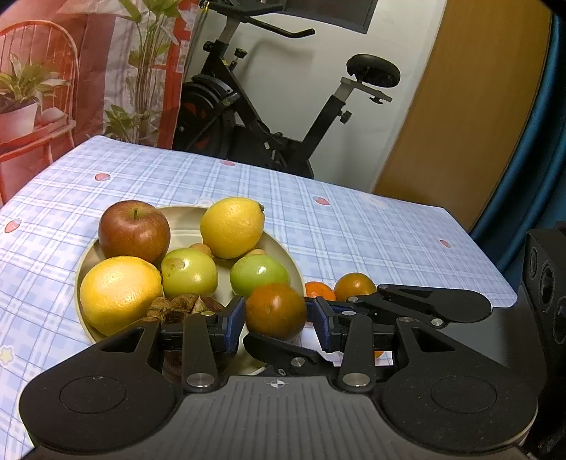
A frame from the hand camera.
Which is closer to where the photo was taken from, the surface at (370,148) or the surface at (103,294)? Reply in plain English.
The surface at (103,294), it seems.
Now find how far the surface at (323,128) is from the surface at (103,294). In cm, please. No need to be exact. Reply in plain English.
About 97 cm.
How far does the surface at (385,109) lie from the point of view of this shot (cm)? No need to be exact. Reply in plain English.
I'd estimate 107 cm.
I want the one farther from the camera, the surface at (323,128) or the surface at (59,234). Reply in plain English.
The surface at (323,128) is further away.
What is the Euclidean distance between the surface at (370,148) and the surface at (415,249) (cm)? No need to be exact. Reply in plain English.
Best guess: 96 cm.
